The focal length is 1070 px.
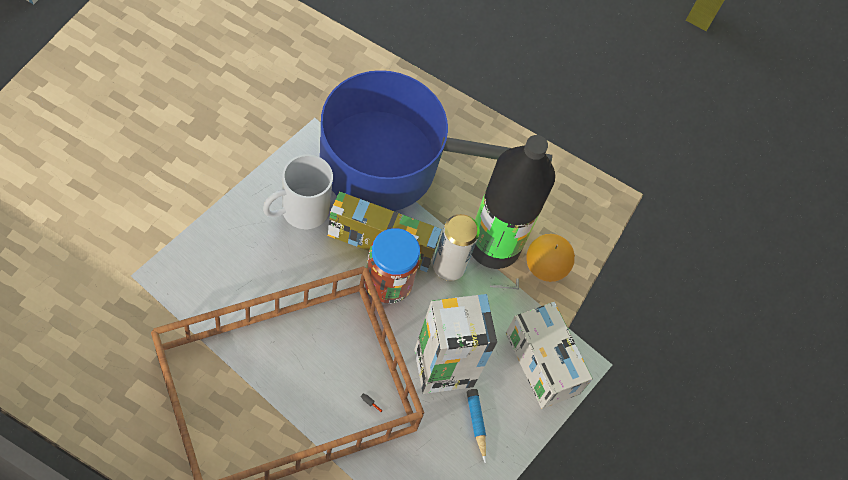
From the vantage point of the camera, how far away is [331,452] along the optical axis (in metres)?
1.551

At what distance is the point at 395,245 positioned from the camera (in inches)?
62.13

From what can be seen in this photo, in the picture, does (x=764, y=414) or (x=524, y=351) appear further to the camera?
(x=764, y=414)

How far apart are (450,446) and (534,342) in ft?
0.646

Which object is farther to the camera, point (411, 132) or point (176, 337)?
point (411, 132)

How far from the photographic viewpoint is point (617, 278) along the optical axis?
8.708 feet

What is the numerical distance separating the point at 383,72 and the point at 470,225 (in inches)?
12.12

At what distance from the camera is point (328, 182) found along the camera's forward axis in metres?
1.672

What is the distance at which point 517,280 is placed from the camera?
1.708 metres

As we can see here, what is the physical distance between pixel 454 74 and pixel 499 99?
0.139 metres

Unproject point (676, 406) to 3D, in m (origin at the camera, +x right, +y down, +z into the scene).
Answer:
(0.594, 0.392, 2.524)

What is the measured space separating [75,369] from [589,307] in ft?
4.560

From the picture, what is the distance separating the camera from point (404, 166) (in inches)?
69.86

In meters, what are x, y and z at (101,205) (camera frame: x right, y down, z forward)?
(-0.505, -0.054, 1.678)

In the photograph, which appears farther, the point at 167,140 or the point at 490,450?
the point at 167,140

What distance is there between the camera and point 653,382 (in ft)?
8.344

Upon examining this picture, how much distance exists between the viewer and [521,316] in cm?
160.6

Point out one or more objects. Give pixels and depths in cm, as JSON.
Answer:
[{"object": "marker", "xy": [477, 420], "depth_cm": 158.3}, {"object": "can", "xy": [455, 247], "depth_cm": 158.8}]
